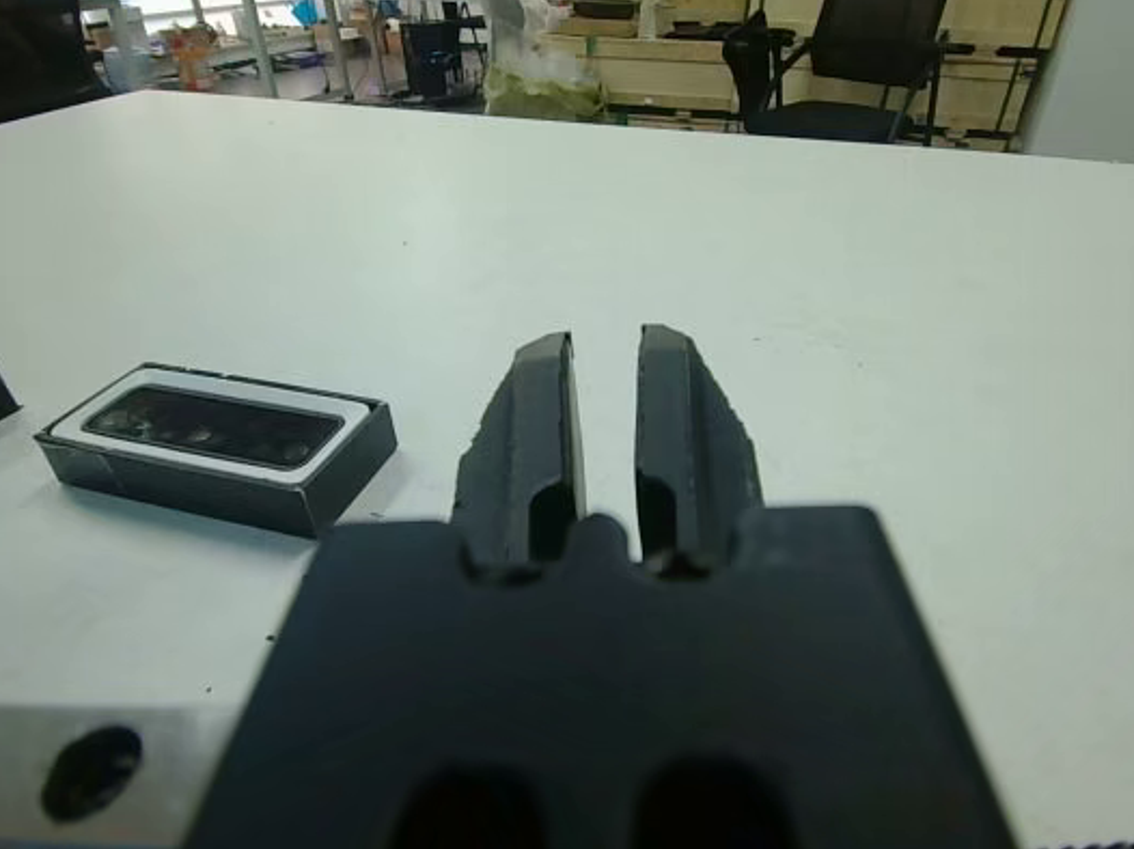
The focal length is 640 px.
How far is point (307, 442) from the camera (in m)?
0.210
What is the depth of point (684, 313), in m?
0.333
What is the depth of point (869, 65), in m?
2.055
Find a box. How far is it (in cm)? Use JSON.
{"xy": [274, 455], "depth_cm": 20.5}
